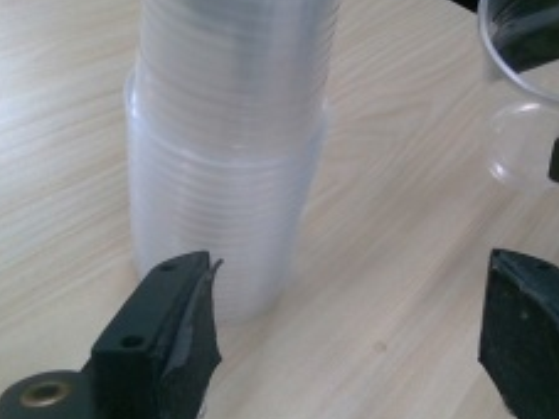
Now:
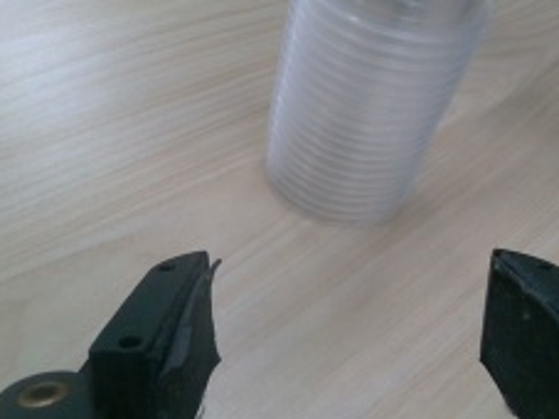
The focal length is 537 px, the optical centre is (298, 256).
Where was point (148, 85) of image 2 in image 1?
[23, 179]
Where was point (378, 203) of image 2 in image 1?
[251, 298]
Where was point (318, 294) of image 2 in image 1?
hidden
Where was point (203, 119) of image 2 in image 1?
[80, 214]
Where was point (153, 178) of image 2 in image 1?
[23, 286]
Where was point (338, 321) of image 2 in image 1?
out of view
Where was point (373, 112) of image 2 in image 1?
[227, 226]
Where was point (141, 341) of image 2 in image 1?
on the gripper
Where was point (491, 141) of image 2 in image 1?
[374, 214]
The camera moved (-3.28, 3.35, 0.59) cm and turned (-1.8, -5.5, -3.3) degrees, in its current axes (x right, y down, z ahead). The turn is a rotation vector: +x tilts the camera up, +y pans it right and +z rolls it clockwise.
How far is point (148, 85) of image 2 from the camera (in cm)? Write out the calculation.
Match in image 1: (23, 179)
Lens distortion: small
Corrected for the turn = (23, 179) rotated by (1.8, 5.5, 3.3) degrees = (89, 152)
Disparity in y = 152 - 85 = 67 px
Pixels from centre = 152 - 256 = -104 px
Depth = (focal length × move down - pixels from centre × move ahead) / disparity = (537 × 3.35 - (-104) × 0.59) / 67 = (1798.95 - (-61.36)) / 67 = 1860.31 / 67 = 27.8 cm
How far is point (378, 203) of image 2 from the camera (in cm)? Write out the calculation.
Match in image 1: (251, 298)
Lens distortion: small
Corrected for the turn = (251, 298) rotated by (1.8, 5.5, 3.3) degrees = (301, 280)
Disparity in x = 301 - 378 = -77 px
Pixels from centre = 301 - 298 = 3 px
Depth = (focal length × move right - pixels from centre × move ahead) / disparity = (537 × (-3.28) - 3 × 0.59) / (-77) = (-1761.36 - 1.77) / (-77) = -1763.13 / (-77) = 22.9 cm
